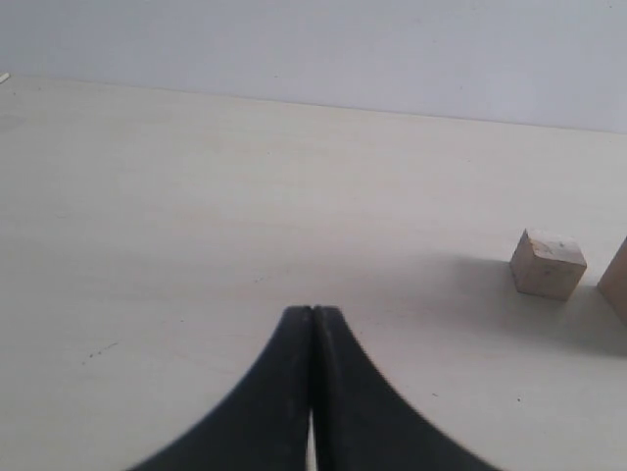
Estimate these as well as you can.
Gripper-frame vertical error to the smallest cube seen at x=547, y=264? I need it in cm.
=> down: 9.8 cm
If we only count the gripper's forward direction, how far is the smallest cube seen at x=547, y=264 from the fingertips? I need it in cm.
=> 23.9 cm
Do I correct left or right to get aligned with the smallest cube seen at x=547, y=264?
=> right
